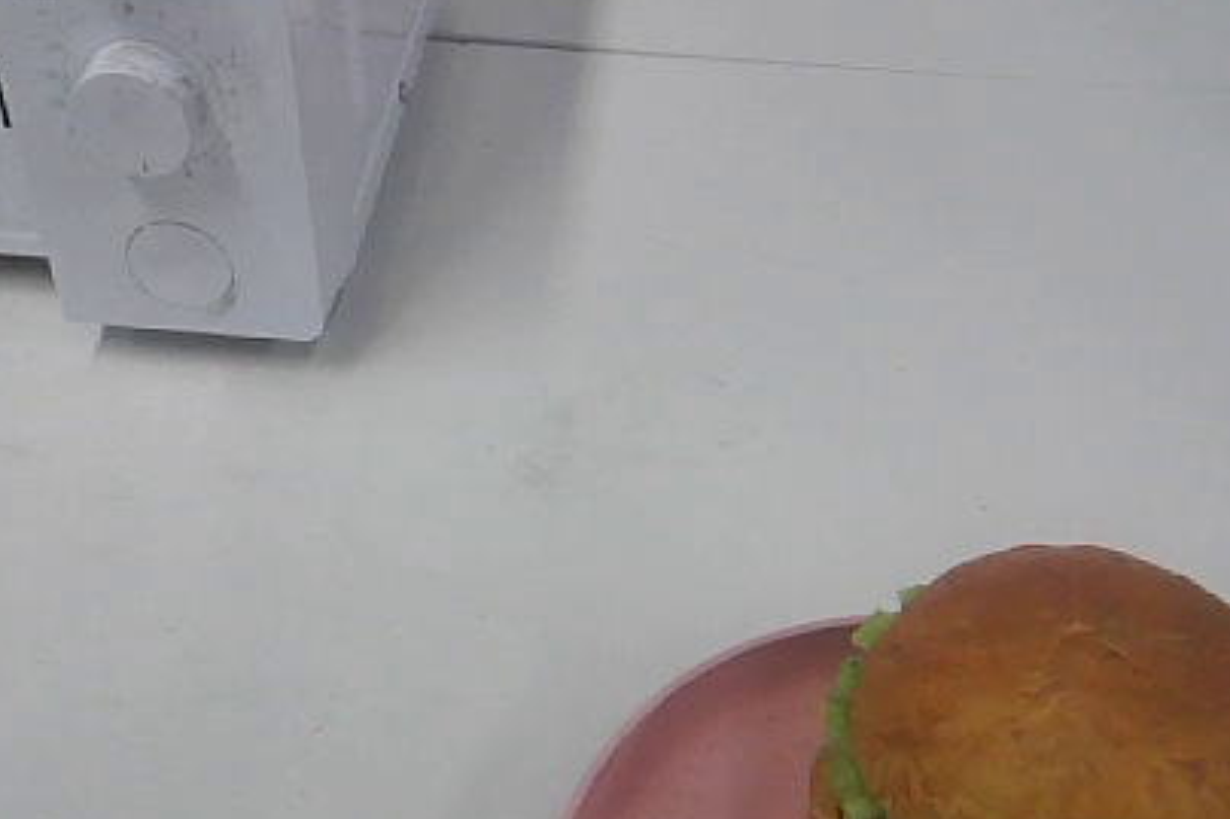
> If you tore the picture into two strips with a vertical tear separating the button at pixel <178, 266> from the burger, which strip would the button at pixel <178, 266> be on, the left or right strip?
left
> If you cropped rows off the bottom of the photo one at a time, which of the burger or the timer knob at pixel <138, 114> would disappear first?
the burger
> From the camera's view, which of left or right makes the statement 'the burger lies to the ___ of the button at pixel <178, 266>' true?
right
> Once the picture is rotated 180 degrees, which would have the smaller top-origin y pixel value, the button at pixel <178, 266> or the timer knob?
the button
> Sweeping upward from the bottom border of the picture, would the button at pixel <178, 266> be reached before the burger?
no
